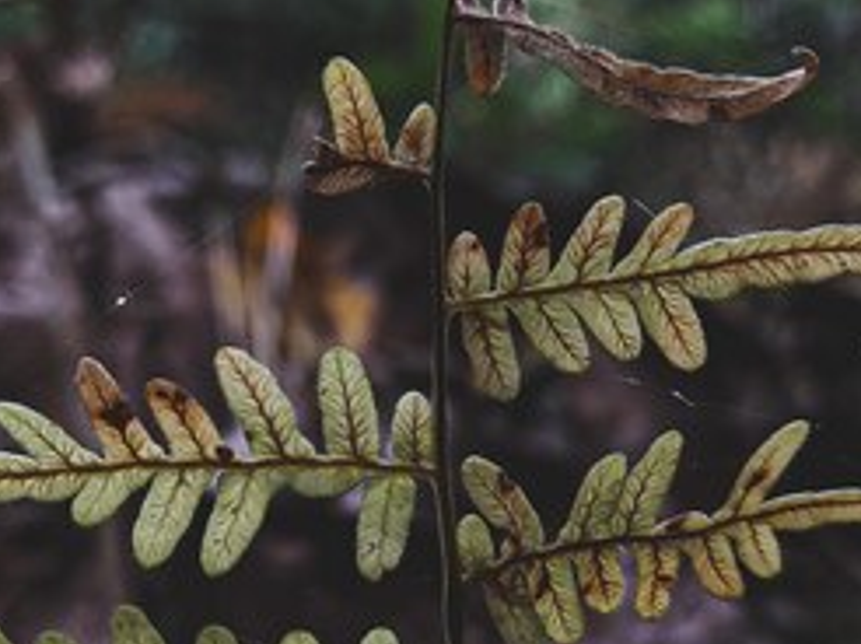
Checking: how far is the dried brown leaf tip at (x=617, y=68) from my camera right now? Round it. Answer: about 17 centimetres
